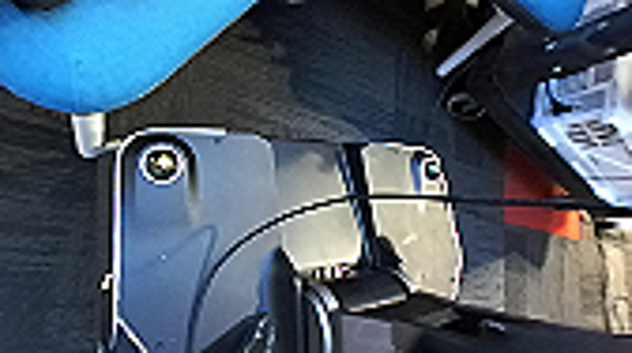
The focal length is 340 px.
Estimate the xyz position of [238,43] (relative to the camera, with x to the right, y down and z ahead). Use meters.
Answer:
(-0.184, -0.362, 0.851)

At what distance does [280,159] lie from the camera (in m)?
0.63

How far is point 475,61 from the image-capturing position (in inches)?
43.46

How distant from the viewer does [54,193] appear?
64.4cm

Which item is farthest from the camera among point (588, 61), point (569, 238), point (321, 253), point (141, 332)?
point (569, 238)

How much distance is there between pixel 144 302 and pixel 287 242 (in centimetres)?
23.4

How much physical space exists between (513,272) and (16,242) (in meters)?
1.55

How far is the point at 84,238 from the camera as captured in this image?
66.8 centimetres

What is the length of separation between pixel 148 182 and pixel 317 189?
0.30 meters

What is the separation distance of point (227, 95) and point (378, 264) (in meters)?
0.54

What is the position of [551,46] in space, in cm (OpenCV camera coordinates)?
(64.9, -37.7, 90.6)

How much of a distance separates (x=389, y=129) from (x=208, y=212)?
2.567 feet

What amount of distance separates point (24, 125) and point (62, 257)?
25.7 cm

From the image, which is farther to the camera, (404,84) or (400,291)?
(404,84)

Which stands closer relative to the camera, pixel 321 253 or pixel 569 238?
pixel 321 253

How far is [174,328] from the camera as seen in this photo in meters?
0.44

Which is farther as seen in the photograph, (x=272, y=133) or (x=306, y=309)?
(x=272, y=133)

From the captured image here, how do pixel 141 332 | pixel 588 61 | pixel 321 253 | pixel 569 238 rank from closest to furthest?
pixel 141 332 → pixel 321 253 → pixel 588 61 → pixel 569 238

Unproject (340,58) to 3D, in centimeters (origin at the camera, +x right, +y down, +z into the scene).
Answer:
(8.8, -38.8, 102.2)

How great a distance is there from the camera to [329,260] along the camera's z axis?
0.61m

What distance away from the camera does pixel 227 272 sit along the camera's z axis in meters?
0.49

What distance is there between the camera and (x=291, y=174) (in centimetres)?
63.1

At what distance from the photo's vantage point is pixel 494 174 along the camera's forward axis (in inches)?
57.82
